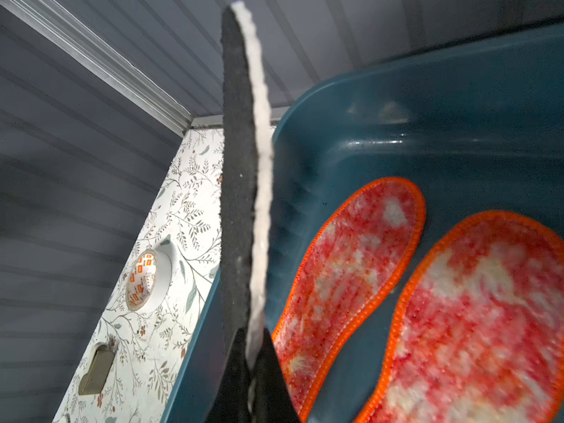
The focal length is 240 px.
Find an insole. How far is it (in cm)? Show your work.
Location: (361, 250)
Edges: (301, 264), (371, 311)
Size in the image = sqrt((371 - 301)**2 + (311 - 264)**2) = 84 px
Real size ~ 6.4 cm
Distance = focal length * real size / size in the image = 240 * 6.4 / 84 = 18.3 cm
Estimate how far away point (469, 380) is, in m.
0.128
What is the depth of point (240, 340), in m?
0.086
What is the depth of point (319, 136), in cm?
23.0
